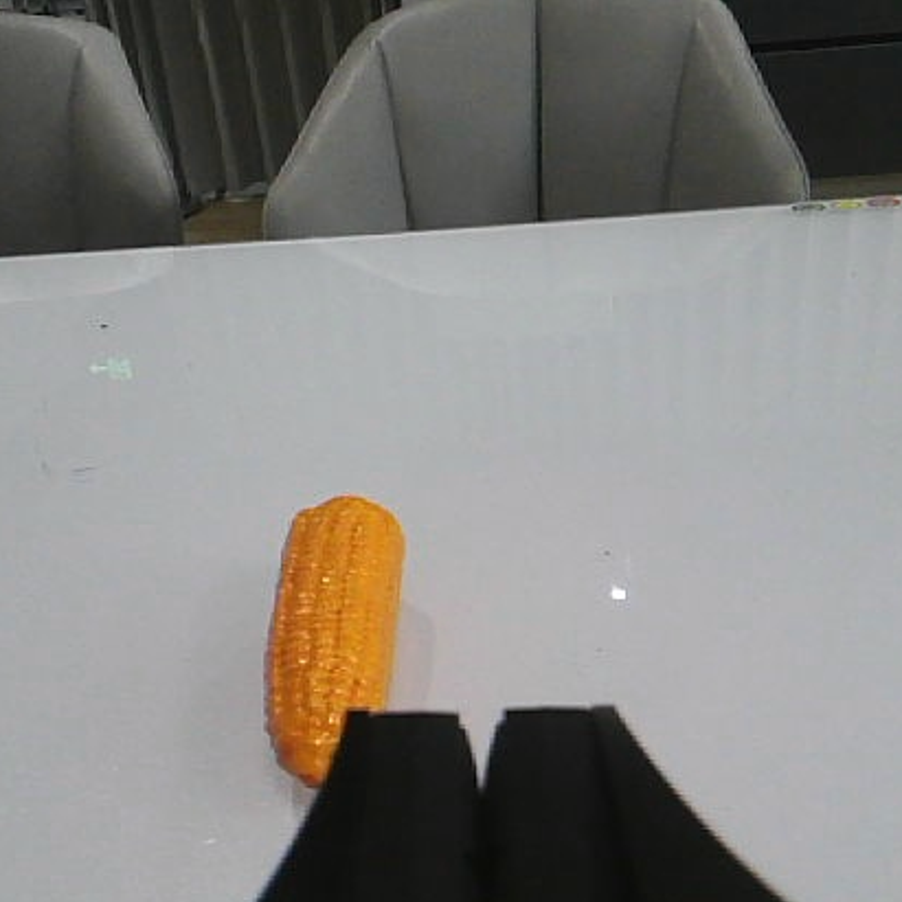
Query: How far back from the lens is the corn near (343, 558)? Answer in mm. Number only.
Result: 393
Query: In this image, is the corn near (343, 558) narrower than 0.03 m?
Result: No.
